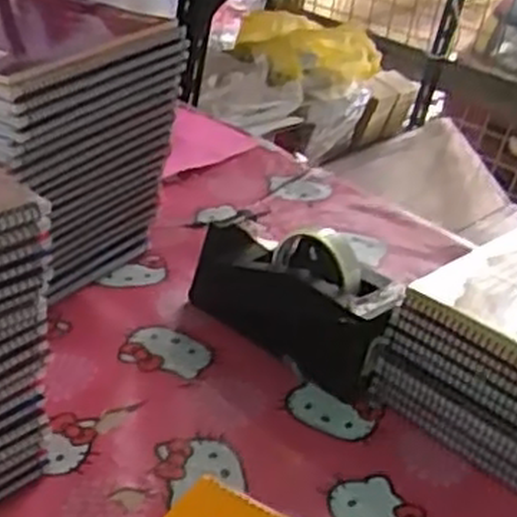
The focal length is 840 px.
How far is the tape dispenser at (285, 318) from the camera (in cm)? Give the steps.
Opposite edges: (206, 232), (378, 343)
True size ≈ 18.7 cm
Size in the image = √((378 − 206)² + (343 − 232)²) = 205 px
Depth = focal length × true size / size in the image = 840 × 18.7 / 205 = 76.6 cm
